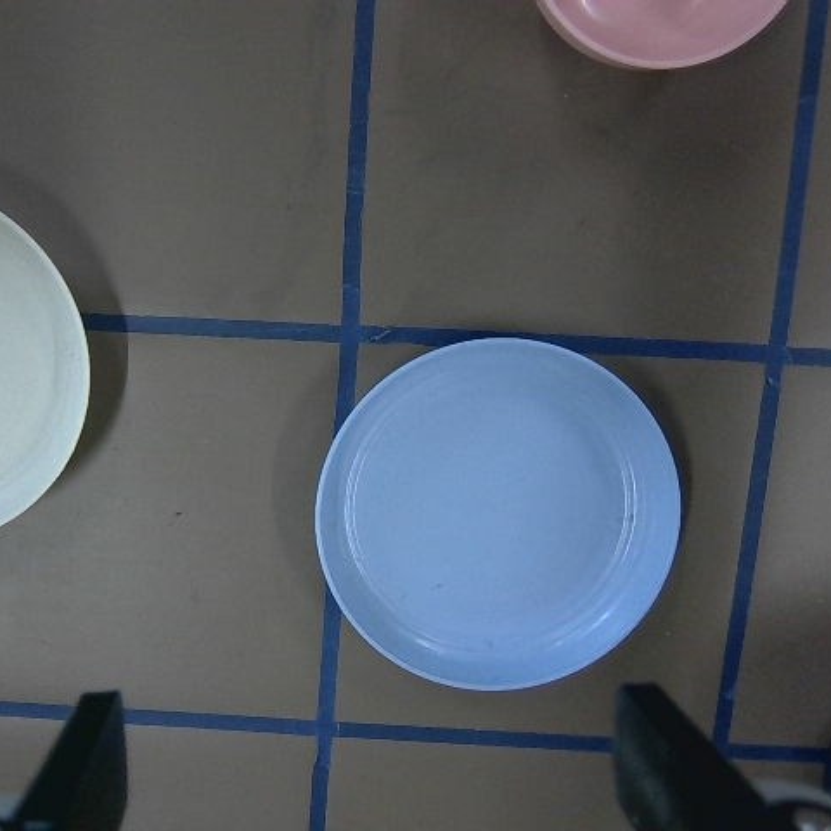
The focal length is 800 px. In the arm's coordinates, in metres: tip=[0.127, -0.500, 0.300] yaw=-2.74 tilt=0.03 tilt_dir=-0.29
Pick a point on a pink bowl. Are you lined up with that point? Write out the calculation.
Pink bowl: at (622, 33)
Spot straight below the gripper: (342, 474)
Error right in the image ≈ 0.151 m
Error up in the image ≈ 0.229 m
Image right, in the arm's axes = (cos(yaw), sin(yaw)) = (cos(-2.74), sin(-2.74)) = (-0.920, -0.391)
Image up, in the arm's axes = (-sin(yaw), cos(yaw)) = (0.391, -0.920)
Move = error right · image right + error up · image up = 0.151 · (-0.920, -0.391) + 0.229 · (0.391, -0.920) = (-0.049, -0.270) m
New position = tip + move = (0.127, -0.500) + (-0.049, -0.270) = (0.078, -0.770) m
Length of the move = √((-0.049)² + (-0.270)²) = 0.274 m
Lined up (within 0.02 m)? 0.274 ≥ 0.02, so no
